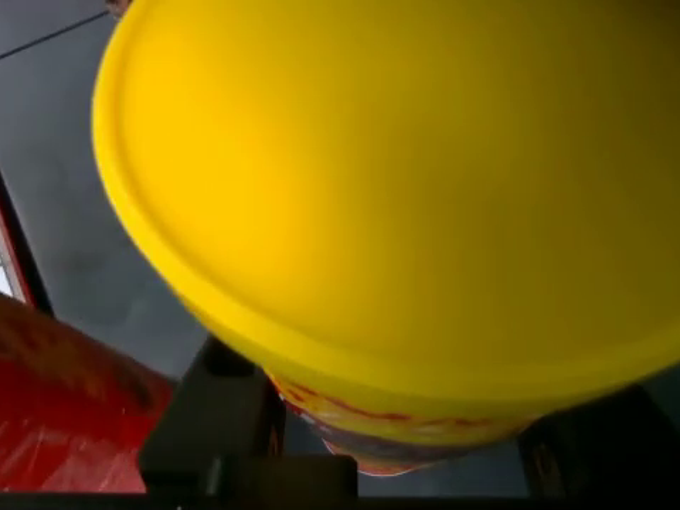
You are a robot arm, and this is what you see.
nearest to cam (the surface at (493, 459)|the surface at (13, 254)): the surface at (493, 459)
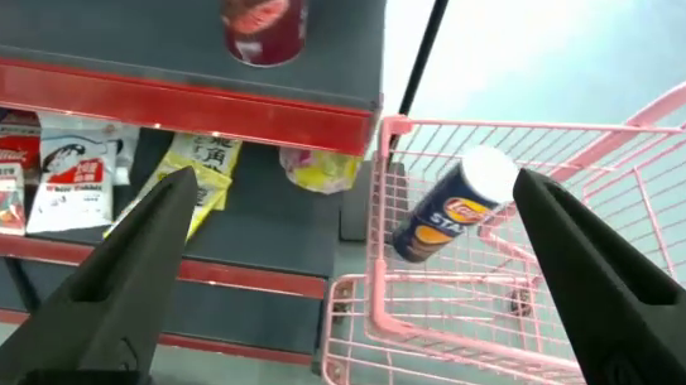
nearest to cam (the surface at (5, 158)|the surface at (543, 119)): the surface at (5, 158)
